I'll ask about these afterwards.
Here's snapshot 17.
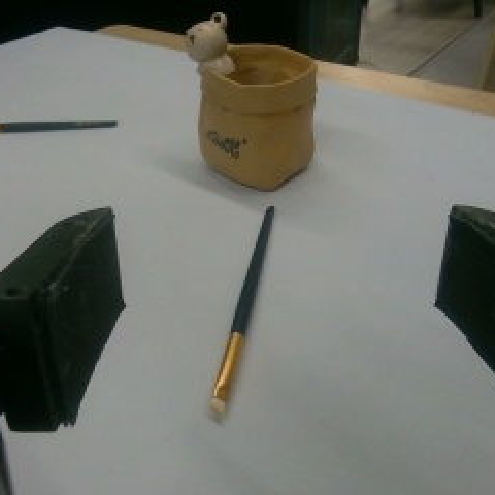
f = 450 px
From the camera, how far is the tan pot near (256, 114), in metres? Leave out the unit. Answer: 0.280
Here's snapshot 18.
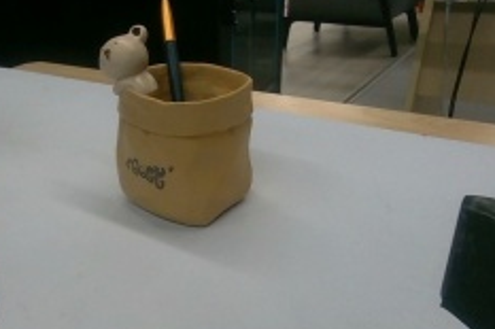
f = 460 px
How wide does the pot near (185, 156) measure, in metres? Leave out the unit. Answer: 0.078
